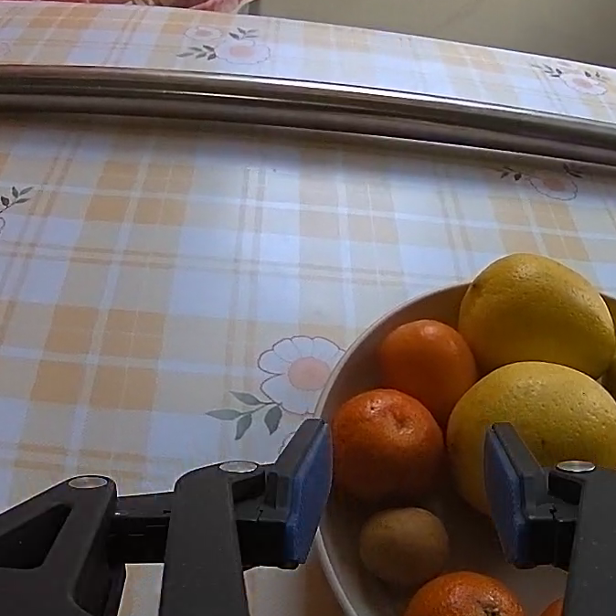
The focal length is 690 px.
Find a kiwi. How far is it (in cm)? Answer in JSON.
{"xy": [404, 542], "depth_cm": 19.6}
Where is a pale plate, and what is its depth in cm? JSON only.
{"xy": [470, 554], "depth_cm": 21.6}
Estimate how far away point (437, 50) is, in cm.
51.3
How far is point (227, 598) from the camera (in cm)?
6.9
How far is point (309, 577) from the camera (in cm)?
20.5
